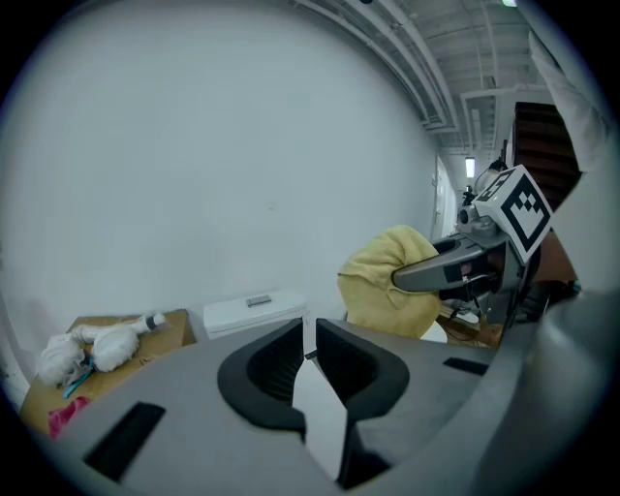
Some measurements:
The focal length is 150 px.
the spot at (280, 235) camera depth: 26 inches.
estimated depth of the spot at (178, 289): 18 inches.
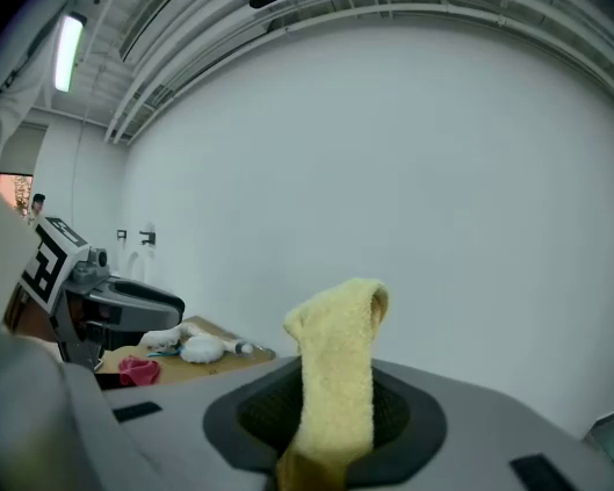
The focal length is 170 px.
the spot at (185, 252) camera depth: 42 inches.
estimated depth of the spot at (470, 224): 18 inches.
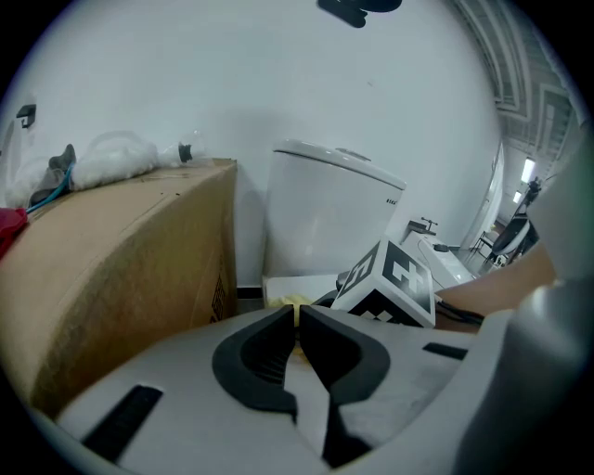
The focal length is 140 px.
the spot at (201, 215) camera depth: 6 inches.
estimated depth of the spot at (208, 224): 7 inches.
